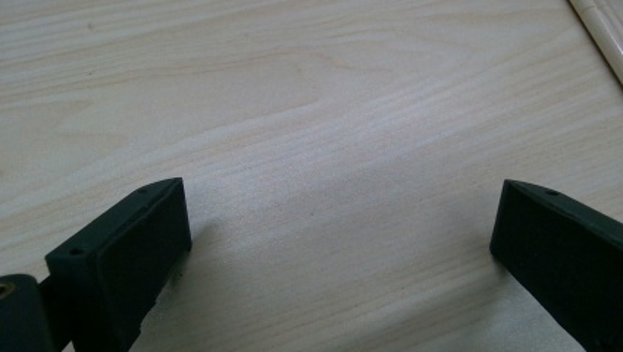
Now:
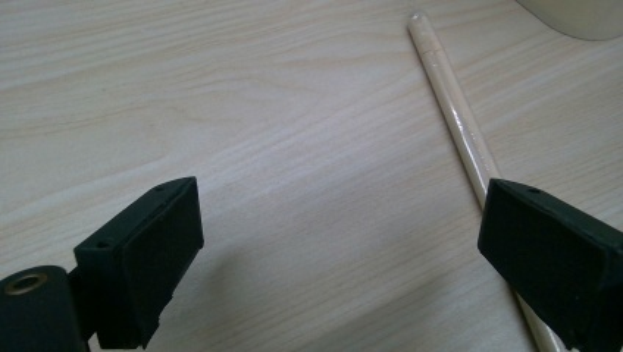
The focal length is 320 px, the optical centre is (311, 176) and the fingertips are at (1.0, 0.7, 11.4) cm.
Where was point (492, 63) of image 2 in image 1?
out of view
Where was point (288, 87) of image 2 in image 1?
[436, 40]
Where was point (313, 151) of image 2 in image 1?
[473, 105]
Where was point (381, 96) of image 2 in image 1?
[539, 53]
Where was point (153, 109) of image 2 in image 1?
[298, 55]
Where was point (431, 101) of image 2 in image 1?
[597, 60]
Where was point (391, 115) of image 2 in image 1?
[553, 72]
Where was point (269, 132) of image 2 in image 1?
[423, 83]
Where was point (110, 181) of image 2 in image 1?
[265, 121]
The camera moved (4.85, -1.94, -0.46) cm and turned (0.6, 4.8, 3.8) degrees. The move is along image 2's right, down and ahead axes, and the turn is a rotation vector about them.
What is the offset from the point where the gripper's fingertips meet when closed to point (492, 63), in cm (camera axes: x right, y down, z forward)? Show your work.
Match in image 1: out of view, so can't triangulate
Depth by eye ~ 15.6 cm
Right of the camera = (x - centre x) * depth / focal length = (492 - 311) * 15.6 / 320 = 8.8 cm
Down from the camera = (y - centre y) * depth / focal length = (63 - 176) * 15.6 / 320 = -5.5 cm
From the fingertips = (right, down, depth) - fingertips = (8.8, -5.5, 15.6) - (1.0, 0.7, 11.4) = (7.8, -6.2, 4.2) cm
Is that point where the fingertips would close? no
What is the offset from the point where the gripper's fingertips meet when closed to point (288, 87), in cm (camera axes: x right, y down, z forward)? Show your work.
Match in image 1: (436, 40)
Lens distortion: small
Corrected for the turn = (436, 40) rotated by (-0.6, -4.8, -3.8) degrees = (397, 41)
Parallax in x = 397 - 288 = 109 px
Pixels from centre = 397 - 311 = 86 px
Depth = (focal length * move right - pixels from centre * move ahead) / parallax = (320 * 4.85 - 86 * (-0.46)) / 109 = (1552 - (-39.56)) / 109 = 1591.56 / 109 = 14.6 cm
Right of the camera = (x - centre x) * depth / focal length = (288 - 311) * 14.6 / 320 = -1.0 cm
Down from the camera = (y - centre y) * depth / focal length = (87 - 176) * 14.6 / 320 = -4.1 cm
From the fingertips = (right, down, depth) - fingertips = (-1.0, -4.1, 14.6) - (1.0, 0.7, 11.4) = (-2.0, -4.8, 3.2) cm
Is that point where the fingertips would close? no
